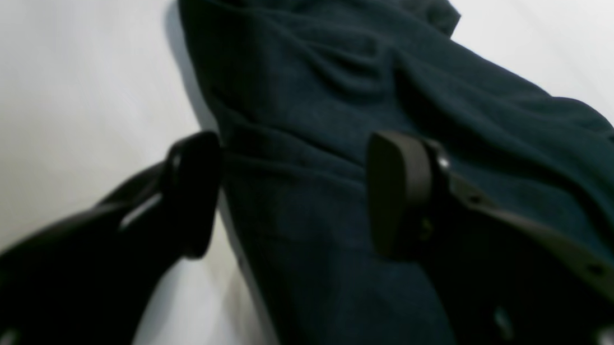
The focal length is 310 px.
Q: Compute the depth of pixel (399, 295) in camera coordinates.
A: Approx. 15.4 centimeters.
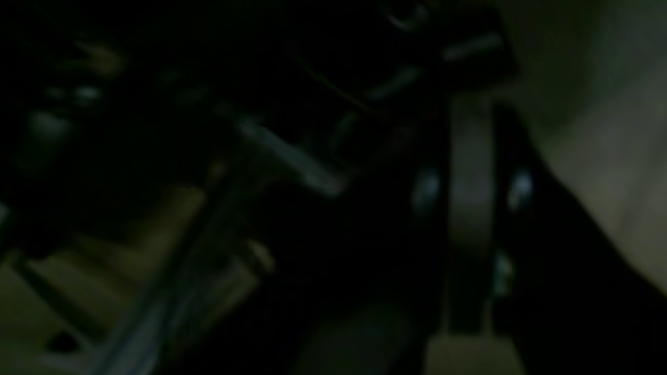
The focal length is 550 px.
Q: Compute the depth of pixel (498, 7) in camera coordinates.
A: Approx. 79.8 centimeters.
